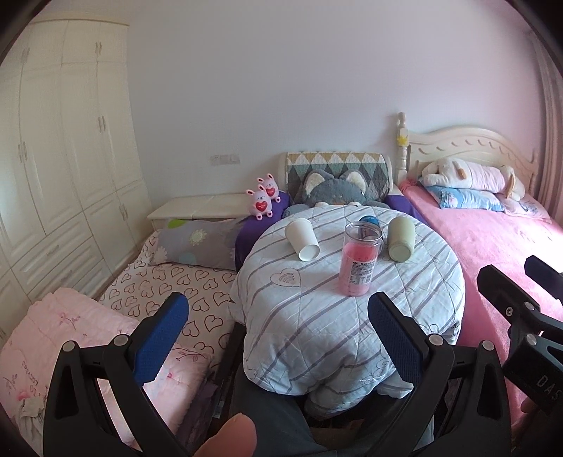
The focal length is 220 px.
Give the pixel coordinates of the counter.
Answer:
[352,327]

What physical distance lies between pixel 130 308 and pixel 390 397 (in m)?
1.208

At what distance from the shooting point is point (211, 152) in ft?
5.274

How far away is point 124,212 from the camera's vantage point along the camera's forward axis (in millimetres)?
1621

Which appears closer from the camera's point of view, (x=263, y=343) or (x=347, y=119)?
(x=263, y=343)

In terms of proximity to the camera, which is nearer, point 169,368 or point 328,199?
point 169,368

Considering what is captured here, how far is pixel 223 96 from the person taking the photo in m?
1.367

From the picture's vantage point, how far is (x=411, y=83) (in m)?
1.011

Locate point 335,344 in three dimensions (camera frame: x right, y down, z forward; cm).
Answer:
(9.7, 18.7, 31.5)

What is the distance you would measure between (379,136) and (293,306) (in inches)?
53.94

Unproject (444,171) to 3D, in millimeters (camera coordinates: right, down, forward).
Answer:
(1090, -393, 1058)

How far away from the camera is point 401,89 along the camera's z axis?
105.9 centimetres

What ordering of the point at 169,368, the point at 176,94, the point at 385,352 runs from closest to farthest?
1. the point at 385,352
2. the point at 169,368
3. the point at 176,94

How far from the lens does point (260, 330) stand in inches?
15.75

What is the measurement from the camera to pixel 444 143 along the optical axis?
43.91 inches

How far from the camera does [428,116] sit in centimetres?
108.8

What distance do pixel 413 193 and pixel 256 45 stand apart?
1.503 m

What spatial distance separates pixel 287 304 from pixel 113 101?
2160 mm
